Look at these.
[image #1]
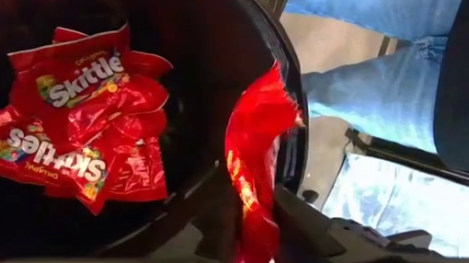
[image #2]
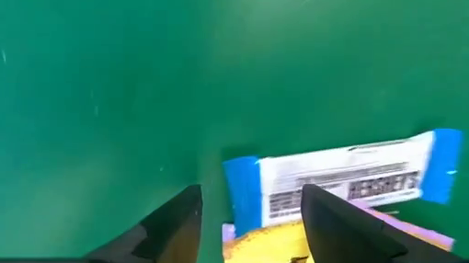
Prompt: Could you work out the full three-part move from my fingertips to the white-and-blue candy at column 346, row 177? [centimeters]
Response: right: 4 cm; up: 0 cm; forward: 1 cm

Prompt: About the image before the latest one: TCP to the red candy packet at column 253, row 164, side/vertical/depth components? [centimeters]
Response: left: 0 cm; up: 2 cm; back: 1 cm

